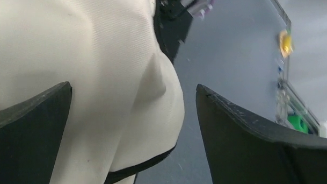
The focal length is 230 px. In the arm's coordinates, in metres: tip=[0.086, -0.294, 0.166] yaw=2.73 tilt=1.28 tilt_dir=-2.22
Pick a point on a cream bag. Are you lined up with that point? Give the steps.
Cream bag: at (22, 12)
Spot straight below the gripper: (103, 95)
Error right in the picture ≈ -0.065 m
Error up in the picture ≈ 0.048 m
Picture right, in the arm's axes = (cos(yaw), sin(yaw)) = (cos(2.73), sin(2.73)) = (-0.916, 0.400)
Picture up, in the arm's axes = (-sin(yaw), cos(yaw)) = (-0.400, -0.916)
Move = error right × picture right + error up × picture up = -0.065 × (-0.916, 0.400) + 0.048 × (-0.400, -0.916) = (0.040, -0.070) m
New position = tip + move = (0.086, -0.294) + (0.040, -0.070) = (0.126, -0.364) m
Length of the move = √(0.040² + (-0.070)²) = 0.081 m
Lined up (within 0.02 m)? 0.081 ≥ 0.02, so no
